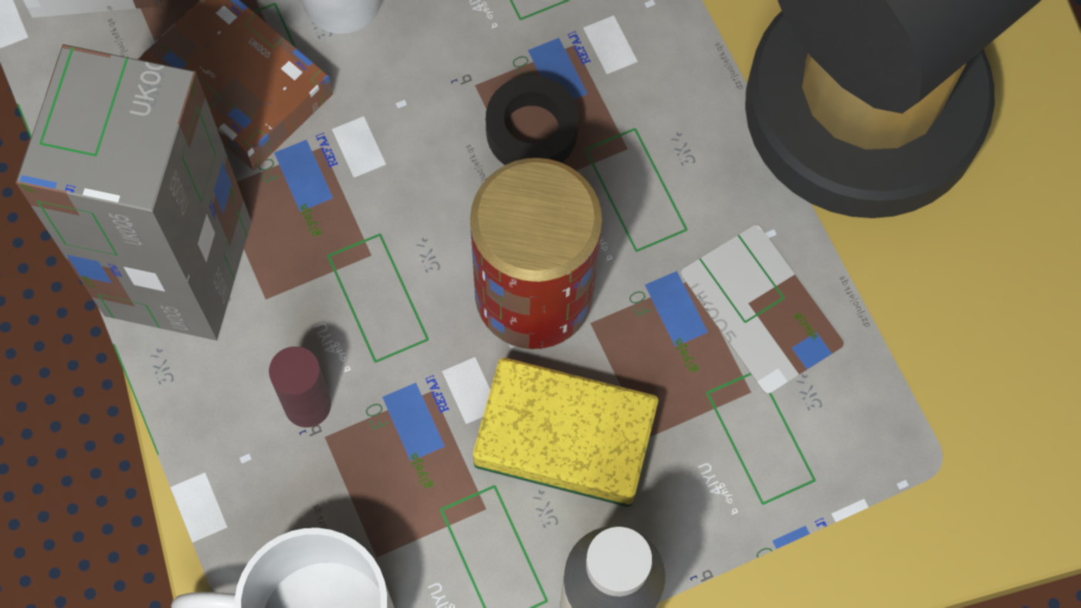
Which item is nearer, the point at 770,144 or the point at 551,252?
the point at 551,252

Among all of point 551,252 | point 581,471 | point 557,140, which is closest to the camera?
point 551,252

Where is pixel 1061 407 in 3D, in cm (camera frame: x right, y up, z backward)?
(28.7, -5.7, -103.1)

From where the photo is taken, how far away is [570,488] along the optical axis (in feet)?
3.290

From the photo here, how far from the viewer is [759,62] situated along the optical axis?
41.65 inches

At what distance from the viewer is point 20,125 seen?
192.5 cm

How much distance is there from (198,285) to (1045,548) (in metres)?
0.472

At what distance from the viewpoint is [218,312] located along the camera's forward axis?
1026 mm

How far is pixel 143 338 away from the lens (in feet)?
3.403

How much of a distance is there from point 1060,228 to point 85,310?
43.10 inches

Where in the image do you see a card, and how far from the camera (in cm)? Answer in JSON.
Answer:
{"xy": [762, 309], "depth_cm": 104.6}

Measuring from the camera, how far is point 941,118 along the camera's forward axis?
104.8 centimetres

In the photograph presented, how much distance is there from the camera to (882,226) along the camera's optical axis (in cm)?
106.4

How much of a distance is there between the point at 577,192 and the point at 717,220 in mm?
152

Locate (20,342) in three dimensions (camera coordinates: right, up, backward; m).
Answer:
(-0.514, -0.039, -1.850)

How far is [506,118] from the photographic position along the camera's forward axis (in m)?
1.078

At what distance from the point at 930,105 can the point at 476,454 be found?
12.03 inches

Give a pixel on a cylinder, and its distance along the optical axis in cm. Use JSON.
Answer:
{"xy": [300, 386], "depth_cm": 96.1}

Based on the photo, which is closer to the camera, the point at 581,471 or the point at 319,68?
the point at 581,471
